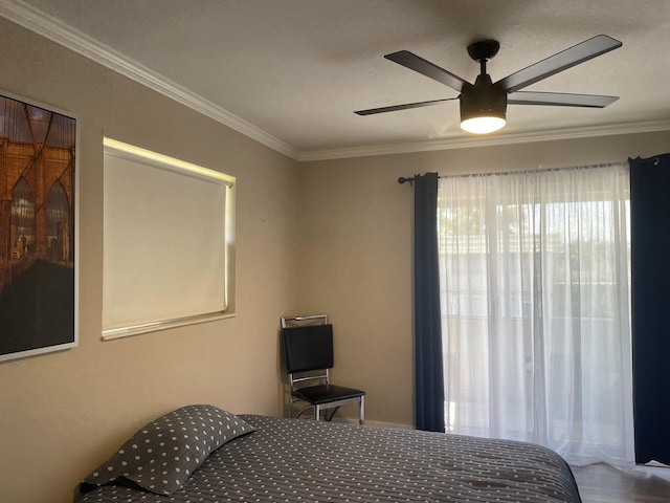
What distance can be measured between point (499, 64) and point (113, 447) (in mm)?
2785

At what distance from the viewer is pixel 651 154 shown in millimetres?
3475

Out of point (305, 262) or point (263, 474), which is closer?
point (263, 474)

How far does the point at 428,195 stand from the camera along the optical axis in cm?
394

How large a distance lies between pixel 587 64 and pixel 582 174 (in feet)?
4.25

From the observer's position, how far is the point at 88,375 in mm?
2195

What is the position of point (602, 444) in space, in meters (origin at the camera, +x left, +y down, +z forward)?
(-2.00, 1.45, 3.50)

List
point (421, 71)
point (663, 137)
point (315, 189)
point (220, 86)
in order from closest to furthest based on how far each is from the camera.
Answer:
1. point (421, 71)
2. point (220, 86)
3. point (663, 137)
4. point (315, 189)

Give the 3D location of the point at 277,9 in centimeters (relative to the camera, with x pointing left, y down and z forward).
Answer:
(23, -99, 192)

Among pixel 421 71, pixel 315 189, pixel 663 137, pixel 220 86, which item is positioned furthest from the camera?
pixel 315 189

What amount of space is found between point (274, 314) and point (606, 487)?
8.84ft

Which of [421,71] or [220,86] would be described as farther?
[220,86]

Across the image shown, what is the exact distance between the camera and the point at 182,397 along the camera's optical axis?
9.19ft

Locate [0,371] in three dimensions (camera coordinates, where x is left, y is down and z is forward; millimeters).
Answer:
(1303, 467, 1821)

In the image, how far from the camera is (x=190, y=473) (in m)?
2.15

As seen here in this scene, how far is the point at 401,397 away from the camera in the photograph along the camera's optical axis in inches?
161

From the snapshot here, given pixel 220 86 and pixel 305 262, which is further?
pixel 305 262

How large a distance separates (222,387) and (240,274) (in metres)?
0.80

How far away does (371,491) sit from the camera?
201cm

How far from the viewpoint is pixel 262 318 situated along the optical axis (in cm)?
373

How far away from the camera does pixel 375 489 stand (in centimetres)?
203

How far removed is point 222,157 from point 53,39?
1305 mm

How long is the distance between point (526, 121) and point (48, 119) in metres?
3.03
